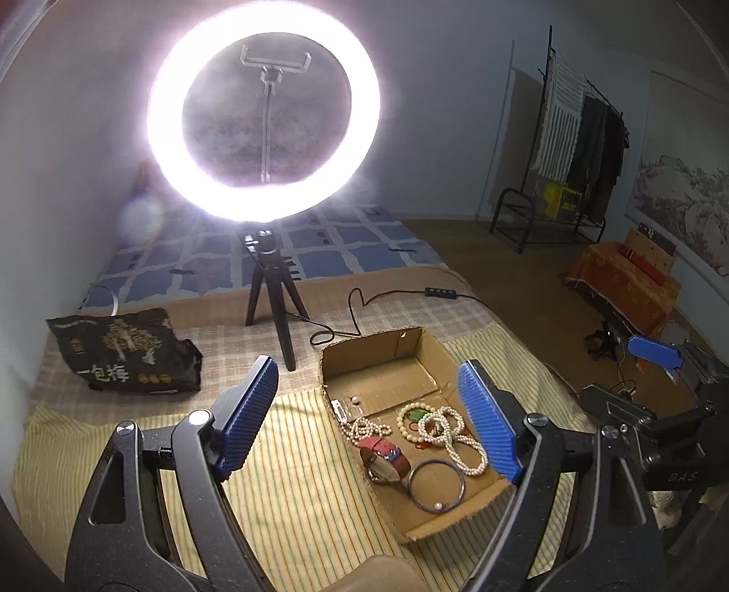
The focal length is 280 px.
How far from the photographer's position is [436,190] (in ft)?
6.266

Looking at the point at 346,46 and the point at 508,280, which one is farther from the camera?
the point at 508,280

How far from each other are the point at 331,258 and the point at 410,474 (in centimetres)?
55.0

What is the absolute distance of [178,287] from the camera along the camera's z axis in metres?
0.534

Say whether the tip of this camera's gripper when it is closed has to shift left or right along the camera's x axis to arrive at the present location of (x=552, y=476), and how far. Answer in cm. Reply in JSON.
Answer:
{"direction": "right", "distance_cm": 5.0}

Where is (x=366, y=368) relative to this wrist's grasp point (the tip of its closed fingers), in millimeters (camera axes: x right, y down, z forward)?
(3, 87, 283)

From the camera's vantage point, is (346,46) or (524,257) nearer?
(346,46)

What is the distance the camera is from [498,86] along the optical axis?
1504 mm

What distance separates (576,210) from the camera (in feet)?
6.006

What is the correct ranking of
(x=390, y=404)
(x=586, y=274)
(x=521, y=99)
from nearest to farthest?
(x=390, y=404) < (x=586, y=274) < (x=521, y=99)

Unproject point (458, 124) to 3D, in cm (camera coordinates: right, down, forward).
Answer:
(64.3, -113.1, 162.8)

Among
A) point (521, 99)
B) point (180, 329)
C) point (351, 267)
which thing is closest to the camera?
point (180, 329)

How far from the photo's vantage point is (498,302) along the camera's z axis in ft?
4.077

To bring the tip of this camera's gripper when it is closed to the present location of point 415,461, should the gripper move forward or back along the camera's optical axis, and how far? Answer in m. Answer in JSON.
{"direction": "forward", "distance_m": 0.162}

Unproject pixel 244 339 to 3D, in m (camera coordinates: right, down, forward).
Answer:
(-0.201, 0.087, 0.435)

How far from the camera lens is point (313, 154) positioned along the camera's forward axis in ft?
0.967

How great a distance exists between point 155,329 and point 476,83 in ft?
7.079

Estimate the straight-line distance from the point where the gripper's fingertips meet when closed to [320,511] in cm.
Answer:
24.0

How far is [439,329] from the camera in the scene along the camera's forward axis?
1.683 feet

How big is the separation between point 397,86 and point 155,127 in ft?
5.371

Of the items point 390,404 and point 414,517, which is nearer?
point 414,517

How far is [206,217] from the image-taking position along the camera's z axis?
2.861 ft

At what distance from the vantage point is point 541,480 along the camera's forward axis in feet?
0.159

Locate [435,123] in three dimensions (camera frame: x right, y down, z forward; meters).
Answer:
(0.465, -1.088, 1.589)

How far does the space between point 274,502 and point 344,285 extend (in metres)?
0.442

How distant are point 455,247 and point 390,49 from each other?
1.306 metres

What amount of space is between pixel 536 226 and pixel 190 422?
9.092 ft
